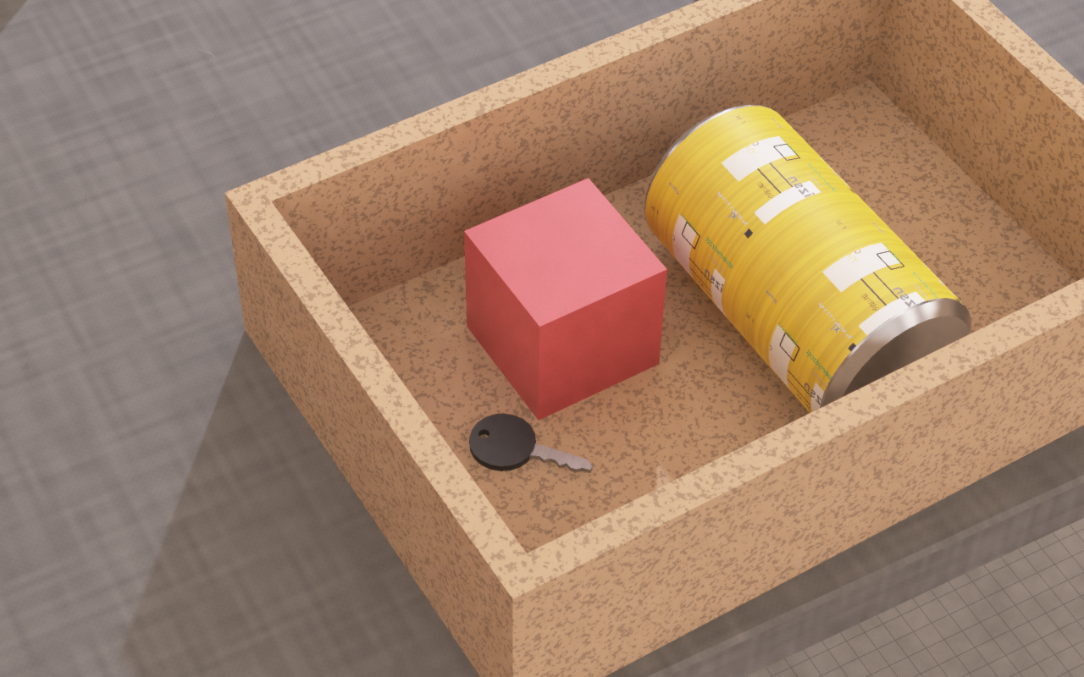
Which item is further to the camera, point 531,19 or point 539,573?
point 531,19

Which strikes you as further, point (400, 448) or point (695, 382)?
point (695, 382)

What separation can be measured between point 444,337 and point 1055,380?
0.742 feet

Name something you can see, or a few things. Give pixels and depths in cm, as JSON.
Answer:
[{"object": "can", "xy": [796, 256], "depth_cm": 75.6}]

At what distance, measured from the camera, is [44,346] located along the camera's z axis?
0.810m

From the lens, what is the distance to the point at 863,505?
2.418 ft

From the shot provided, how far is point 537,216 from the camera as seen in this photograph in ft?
2.559

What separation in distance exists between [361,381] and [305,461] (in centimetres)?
8.3

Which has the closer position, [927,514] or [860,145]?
[927,514]

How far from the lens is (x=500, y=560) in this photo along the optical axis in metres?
0.659

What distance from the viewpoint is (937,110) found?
0.870 m

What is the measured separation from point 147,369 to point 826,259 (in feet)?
0.842

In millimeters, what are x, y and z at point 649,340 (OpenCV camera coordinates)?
(40, 1, 789)

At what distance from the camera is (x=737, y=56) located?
33.29 inches

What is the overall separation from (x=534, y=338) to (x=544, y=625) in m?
0.122

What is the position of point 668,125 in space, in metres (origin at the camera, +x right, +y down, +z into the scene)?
(0.050, -0.085, 0.852)

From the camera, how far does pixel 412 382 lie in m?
0.797

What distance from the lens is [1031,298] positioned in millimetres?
827
